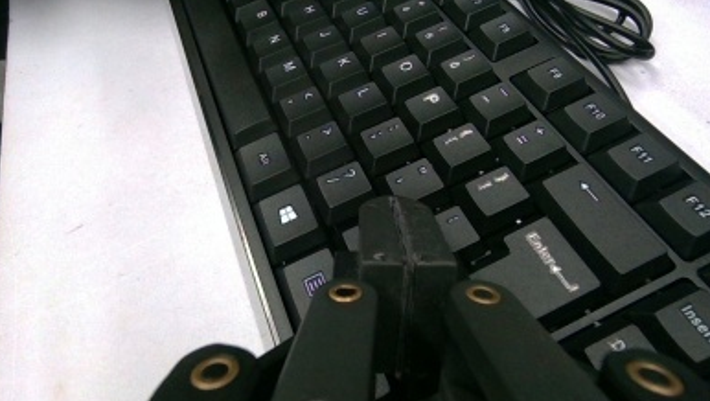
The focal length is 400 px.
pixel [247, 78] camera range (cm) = 15.6
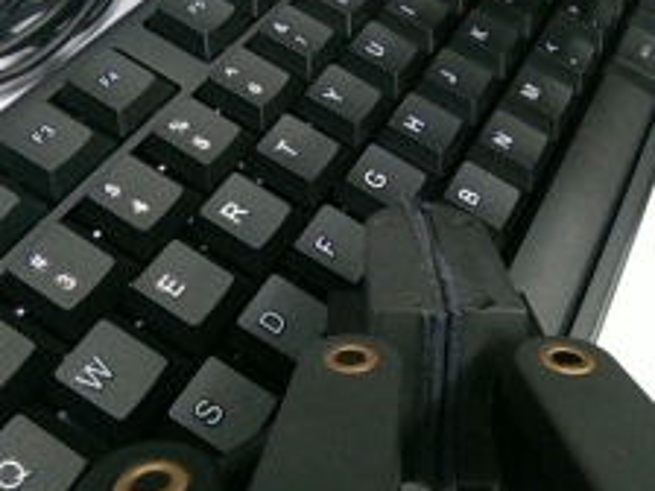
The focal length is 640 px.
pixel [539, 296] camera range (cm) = 12.4
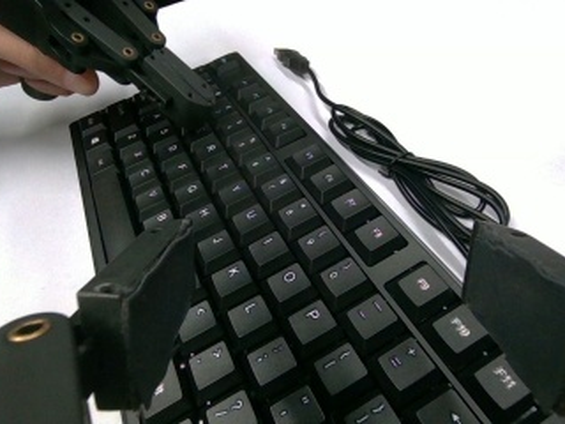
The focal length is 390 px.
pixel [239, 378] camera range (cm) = 13.2
